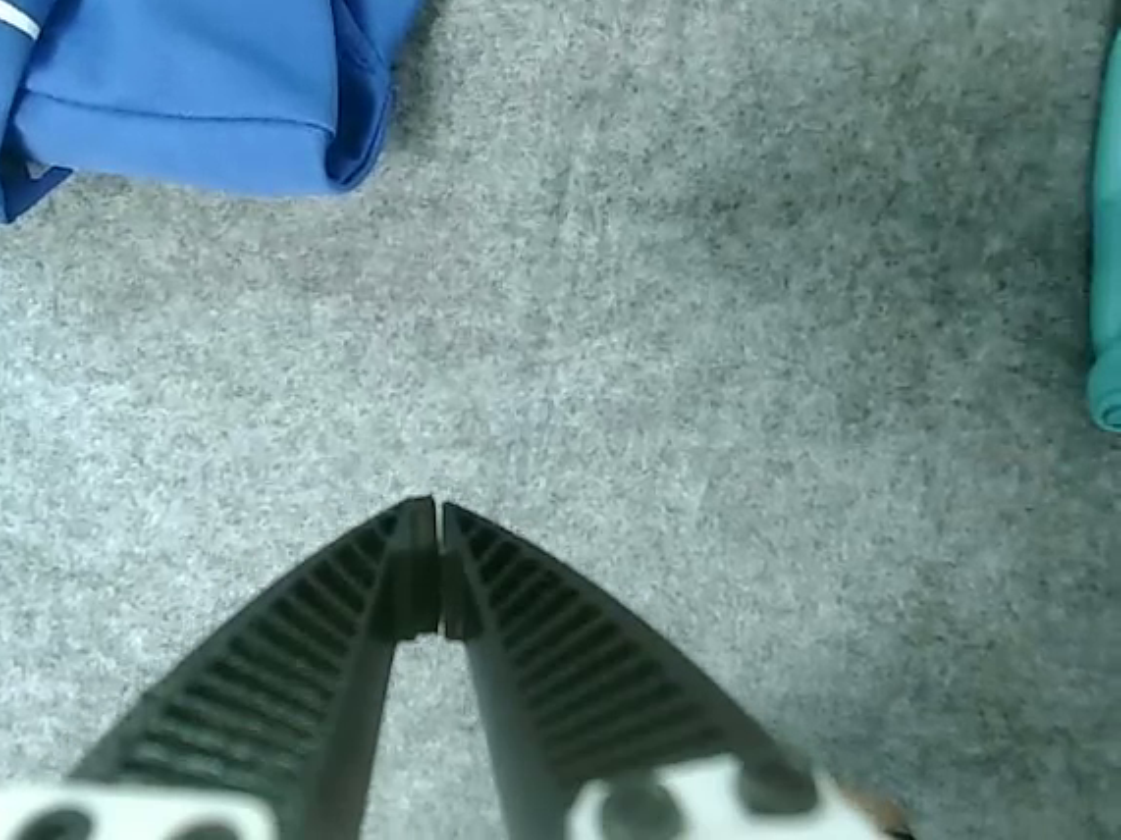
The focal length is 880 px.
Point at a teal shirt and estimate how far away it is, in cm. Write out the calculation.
Location: (1106, 271)
Edges: (1104, 77), (1104, 428)
Apparent size = 428 - 77 = 351 px
Physical size ≈ 8.6 cm
Distance from the camera = focal length * physical size / apparent size = 880 * 8.6 / 351 = 21.6 cm
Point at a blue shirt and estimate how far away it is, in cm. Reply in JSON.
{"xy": [179, 36], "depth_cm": 19.5}
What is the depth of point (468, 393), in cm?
24.6
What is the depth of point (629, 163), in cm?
23.4
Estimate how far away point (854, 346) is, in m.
0.232
